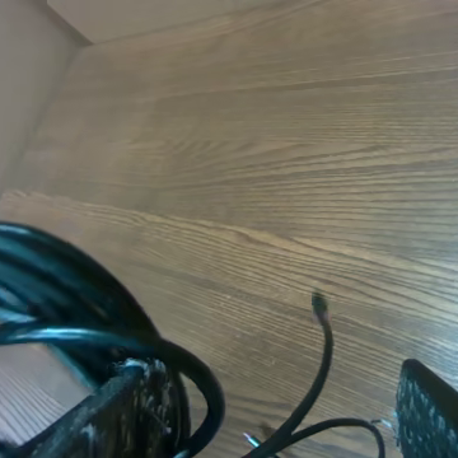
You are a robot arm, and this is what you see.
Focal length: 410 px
In tool coordinates, the vertical delta from the gripper's pointing axis to the coils at pixel 5,272 is 1.8 cm up.
The along-axis distance from the fingertips to the coils at pixel 5,272 works out to 1.6 cm.
I need to move sideways to line up with the coils at pixel 5,272, and the move is 7.0 cm to the left.
